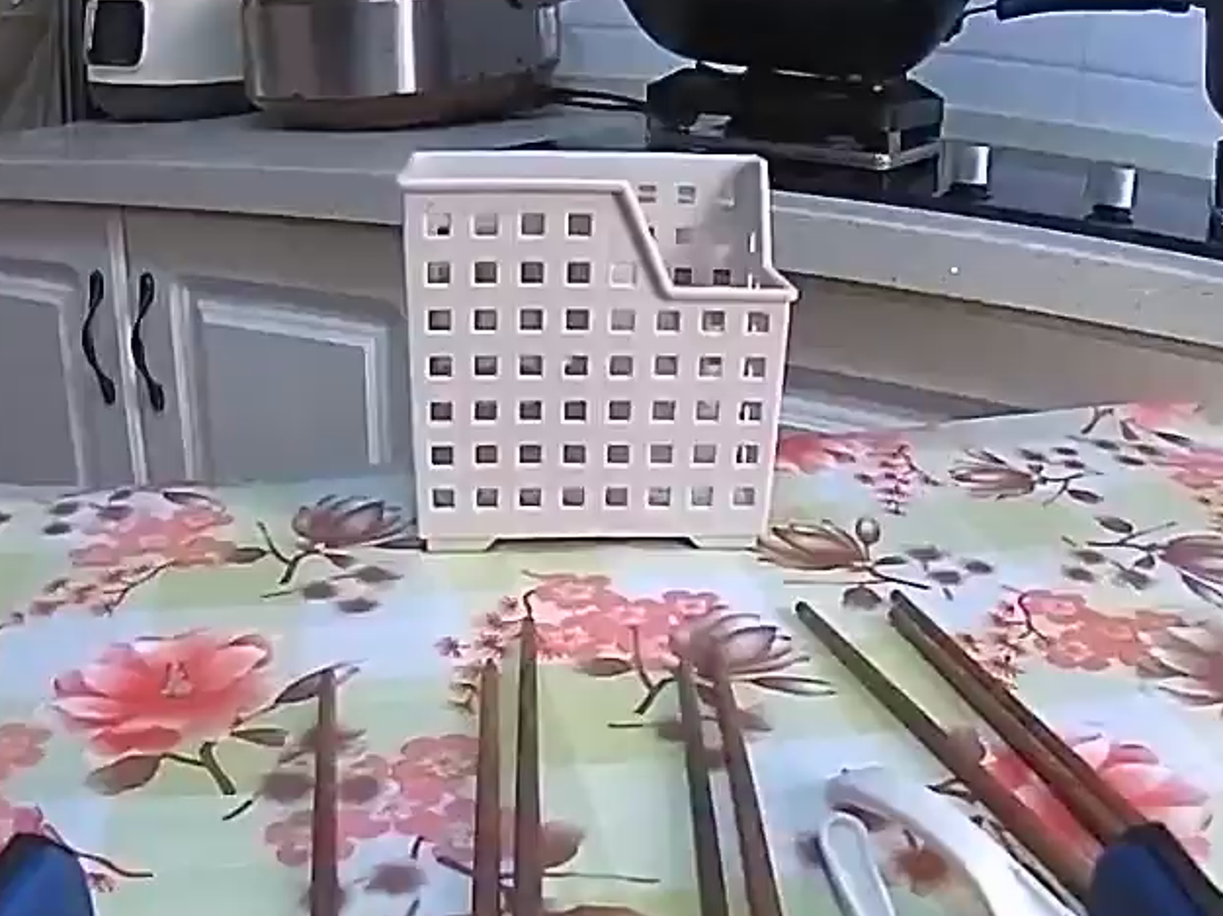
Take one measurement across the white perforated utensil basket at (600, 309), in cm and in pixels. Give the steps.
Physical size ≈ 13.9 cm
Edges: (410, 349), (785, 347)
Apparent size = √((785 - 410)² + (349 - 347)²) = 375 px
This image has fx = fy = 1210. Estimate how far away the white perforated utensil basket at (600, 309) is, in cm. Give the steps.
Depth = focal length × physical size / apparent size = 1210 × 13.9 / 375 = 44.9 cm
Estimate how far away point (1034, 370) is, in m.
0.683
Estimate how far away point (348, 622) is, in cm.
42.1
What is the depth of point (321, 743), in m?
0.349
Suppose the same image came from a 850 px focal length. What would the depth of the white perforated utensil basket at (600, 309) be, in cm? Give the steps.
Depth = focal length × physical size / apparent size = 850 × 13.9 / 375 = 31.5 cm
